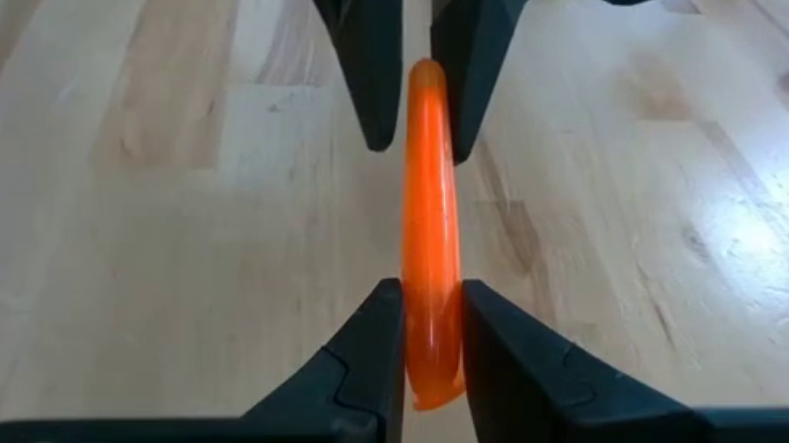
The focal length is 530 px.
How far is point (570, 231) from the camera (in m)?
0.188
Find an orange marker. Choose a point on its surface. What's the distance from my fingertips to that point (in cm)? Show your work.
Where the fingertips would meet: at (441, 308), depth ≈ 10.9 cm
Orange marker: at (431, 264), depth ≈ 11.0 cm
Ahead = object depth - fingertip depth = 11.0 - 10.9 = 0.1 cm
Right of the fingertips ≈ -0.2 cm
Down from the fingertips ≈ -0.9 cm
Total distance = √(ahead² + right² + down²) = √(0.1² + (-0.2)² + (-0.9)²) = 0.9 cm
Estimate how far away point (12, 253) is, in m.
0.156
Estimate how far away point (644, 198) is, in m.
0.203
